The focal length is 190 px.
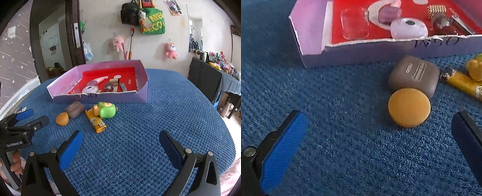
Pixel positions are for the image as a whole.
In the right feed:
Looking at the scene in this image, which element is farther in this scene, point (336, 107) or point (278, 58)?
point (278, 58)

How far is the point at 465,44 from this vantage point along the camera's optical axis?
0.194 m

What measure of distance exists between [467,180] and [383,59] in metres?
0.152

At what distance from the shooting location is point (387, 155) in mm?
144

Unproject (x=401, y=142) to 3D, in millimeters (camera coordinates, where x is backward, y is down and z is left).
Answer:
(-151, 38, -32)

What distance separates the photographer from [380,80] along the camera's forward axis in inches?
7.64

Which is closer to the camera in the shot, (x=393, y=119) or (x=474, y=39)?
(x=393, y=119)

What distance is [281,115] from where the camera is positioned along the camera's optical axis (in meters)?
0.168

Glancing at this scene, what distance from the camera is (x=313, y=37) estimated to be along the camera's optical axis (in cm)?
24.4

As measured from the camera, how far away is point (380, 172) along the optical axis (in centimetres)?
13.5

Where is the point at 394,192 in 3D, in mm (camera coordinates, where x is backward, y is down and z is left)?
(-124, 72, -22)

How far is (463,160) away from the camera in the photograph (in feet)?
0.439

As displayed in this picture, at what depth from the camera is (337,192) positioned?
0.414 ft

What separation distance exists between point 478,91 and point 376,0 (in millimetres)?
256

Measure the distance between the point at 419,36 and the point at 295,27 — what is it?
0.149 metres

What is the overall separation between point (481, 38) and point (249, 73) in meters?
0.295

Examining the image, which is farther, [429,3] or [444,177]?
[429,3]
